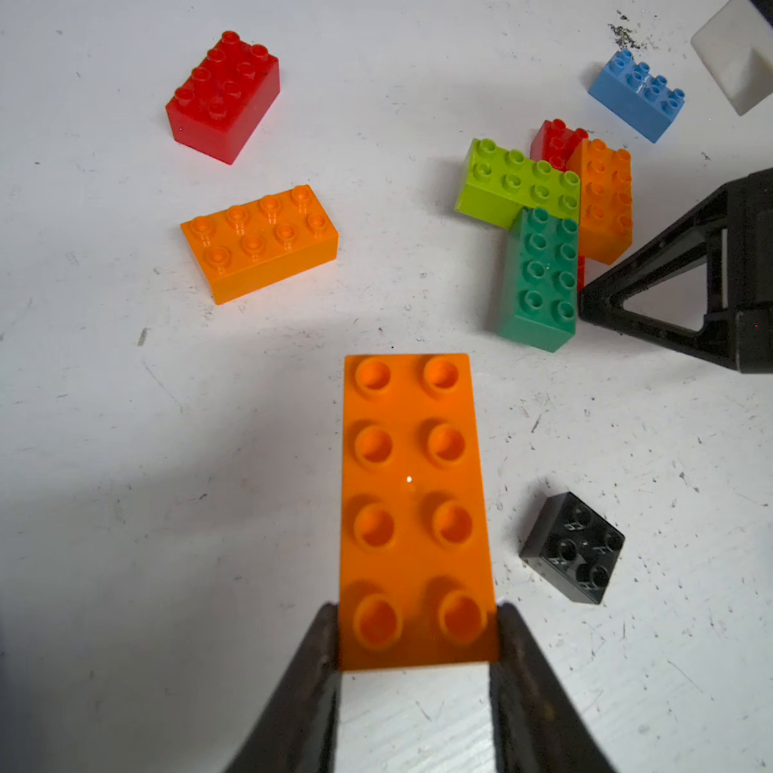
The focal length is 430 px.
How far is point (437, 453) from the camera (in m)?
0.098
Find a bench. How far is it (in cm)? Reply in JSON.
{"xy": [67, 469], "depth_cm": 16.7}
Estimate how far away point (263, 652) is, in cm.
16.2
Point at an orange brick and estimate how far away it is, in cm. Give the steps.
Pixel: (414, 508)
Endpoints: (341, 514), (485, 510)
Apparent span = √((485 − 341)² + (514 − 510)²) = 144 px
True span ≈ 3.0 cm
Depth = focal length × true span ÷ apparent span = 430 × 3.0 ÷ 144 = 9.0 cm
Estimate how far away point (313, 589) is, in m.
0.173
